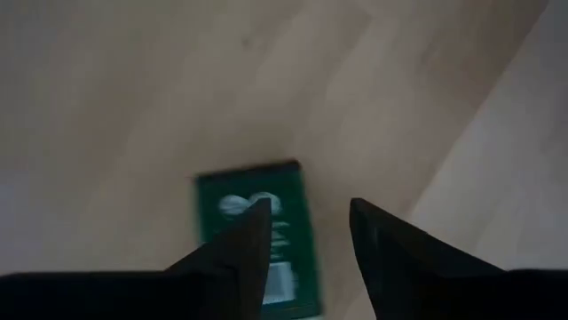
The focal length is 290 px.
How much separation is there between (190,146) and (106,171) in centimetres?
5.5

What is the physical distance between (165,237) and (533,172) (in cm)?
23.1

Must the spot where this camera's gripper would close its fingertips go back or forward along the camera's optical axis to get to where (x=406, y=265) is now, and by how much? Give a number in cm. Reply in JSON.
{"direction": "back", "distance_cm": 4.3}

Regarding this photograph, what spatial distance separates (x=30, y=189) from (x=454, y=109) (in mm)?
271

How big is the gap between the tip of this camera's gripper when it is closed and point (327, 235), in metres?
0.072

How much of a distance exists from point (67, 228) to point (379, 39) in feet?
0.751

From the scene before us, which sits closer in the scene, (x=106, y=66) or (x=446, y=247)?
(x=446, y=247)

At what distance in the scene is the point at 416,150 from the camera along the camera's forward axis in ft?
0.581

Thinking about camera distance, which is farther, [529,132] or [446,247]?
[529,132]

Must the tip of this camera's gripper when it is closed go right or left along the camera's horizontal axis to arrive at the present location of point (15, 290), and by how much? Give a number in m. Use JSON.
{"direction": "left", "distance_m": 0.043}

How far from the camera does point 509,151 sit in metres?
0.176

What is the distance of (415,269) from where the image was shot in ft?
0.207

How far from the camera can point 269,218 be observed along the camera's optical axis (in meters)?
0.096

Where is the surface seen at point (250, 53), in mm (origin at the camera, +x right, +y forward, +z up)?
(-22, 182, 69)

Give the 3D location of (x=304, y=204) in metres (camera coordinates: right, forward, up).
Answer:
(0.010, 0.148, -0.022)

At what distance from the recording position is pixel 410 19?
18.1cm

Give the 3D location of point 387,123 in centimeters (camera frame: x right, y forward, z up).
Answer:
(6.3, 17.8, 2.5)

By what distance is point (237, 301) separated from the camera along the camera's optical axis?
0.060 m

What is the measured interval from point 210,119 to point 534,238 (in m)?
0.212

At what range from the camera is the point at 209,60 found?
0.596 ft

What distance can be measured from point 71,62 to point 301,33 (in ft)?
0.488

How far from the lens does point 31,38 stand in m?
0.184

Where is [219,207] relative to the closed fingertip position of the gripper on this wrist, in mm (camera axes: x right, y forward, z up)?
(-44, 39, -4)

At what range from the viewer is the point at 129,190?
0.178m
